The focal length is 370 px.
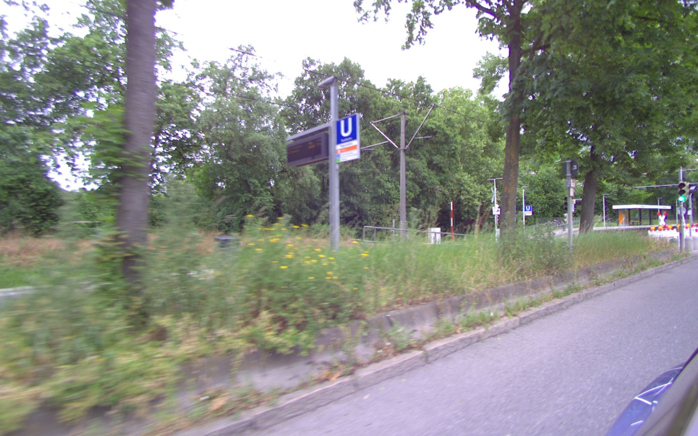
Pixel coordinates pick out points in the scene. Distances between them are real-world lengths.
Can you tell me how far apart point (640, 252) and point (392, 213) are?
63.4 ft

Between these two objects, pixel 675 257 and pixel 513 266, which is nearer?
pixel 513 266

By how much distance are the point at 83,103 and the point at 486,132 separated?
14294 millimetres

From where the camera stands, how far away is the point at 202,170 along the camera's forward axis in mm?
25632

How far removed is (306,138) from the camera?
8767 mm

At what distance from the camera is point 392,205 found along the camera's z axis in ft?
96.1

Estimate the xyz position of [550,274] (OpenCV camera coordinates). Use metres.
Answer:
(3.83, 1.04, 7.16)

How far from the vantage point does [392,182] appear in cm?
3026

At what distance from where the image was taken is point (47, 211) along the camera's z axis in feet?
50.2

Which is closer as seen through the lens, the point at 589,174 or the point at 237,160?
the point at 589,174

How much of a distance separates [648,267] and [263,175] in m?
17.3

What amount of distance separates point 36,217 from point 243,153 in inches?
359

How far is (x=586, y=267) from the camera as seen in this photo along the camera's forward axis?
27.1 feet

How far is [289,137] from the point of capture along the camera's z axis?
31.6ft

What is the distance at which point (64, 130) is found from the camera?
16.5 m

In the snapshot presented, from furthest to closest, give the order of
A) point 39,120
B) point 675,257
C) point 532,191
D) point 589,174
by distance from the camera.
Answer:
point 532,191 → point 39,120 → point 589,174 → point 675,257

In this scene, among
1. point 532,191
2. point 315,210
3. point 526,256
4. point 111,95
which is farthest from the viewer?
point 532,191

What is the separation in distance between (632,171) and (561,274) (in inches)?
382

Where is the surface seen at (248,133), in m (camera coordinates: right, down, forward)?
(-5.36, -4.34, 19.82)

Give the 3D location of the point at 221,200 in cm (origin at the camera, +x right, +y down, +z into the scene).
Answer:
(-829, -110, 2419)

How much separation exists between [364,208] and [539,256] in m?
20.7

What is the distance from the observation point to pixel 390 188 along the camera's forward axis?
1165 inches

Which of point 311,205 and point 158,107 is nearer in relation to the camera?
point 158,107
